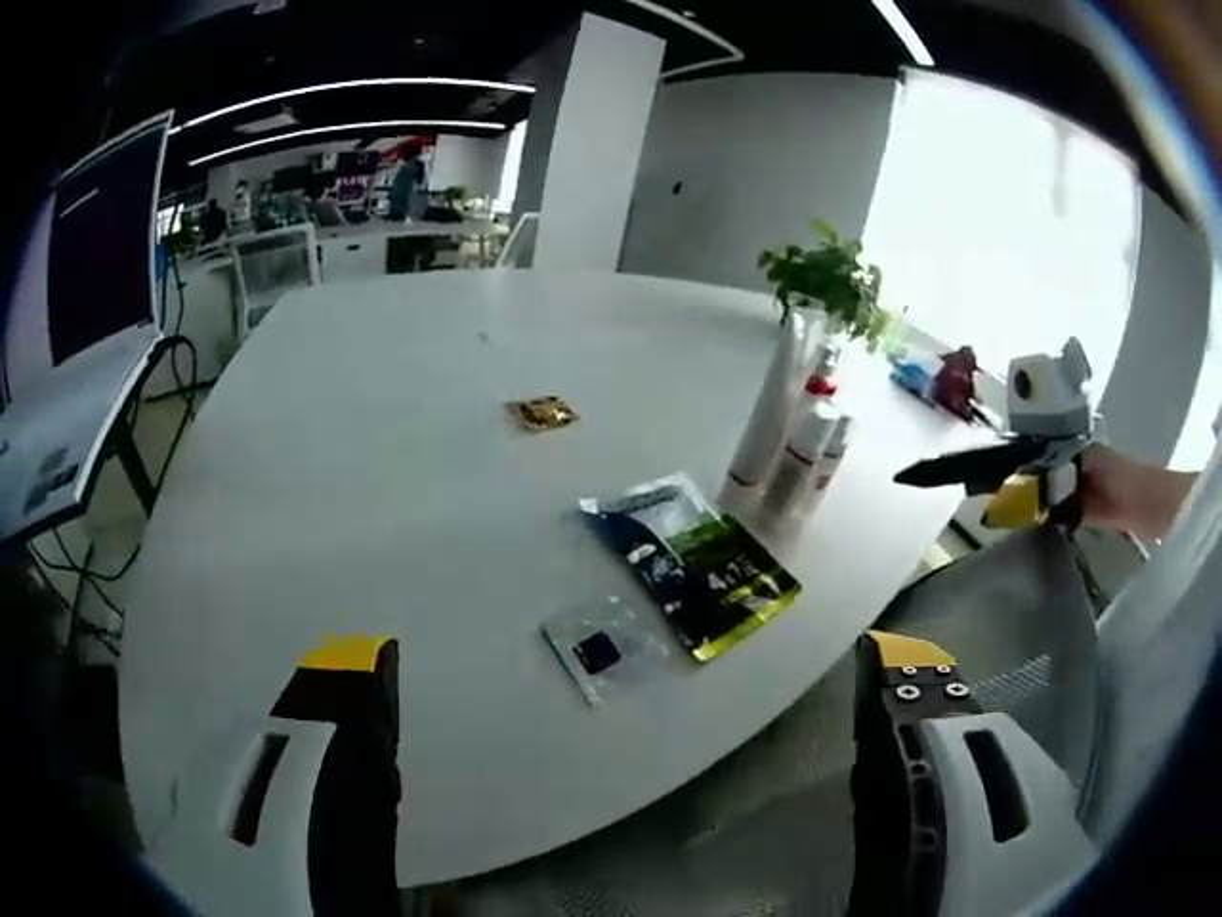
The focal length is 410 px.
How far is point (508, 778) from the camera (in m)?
0.151
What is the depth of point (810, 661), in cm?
23.6
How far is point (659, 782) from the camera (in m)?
0.162
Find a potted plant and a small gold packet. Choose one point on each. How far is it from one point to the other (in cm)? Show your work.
Potted plant: pixel (825, 277), depth ≈ 89.1 cm
Small gold packet: pixel (548, 411), depth ≈ 43.9 cm
Offset in the image plane ≈ 75.2 cm
Depth offset = 89.1 − 43.9 = 45.2 cm
Straight-line distance = √(offset in the image plane² + depth offset²) = √(75.2² + 45.2²) = 87.7 cm
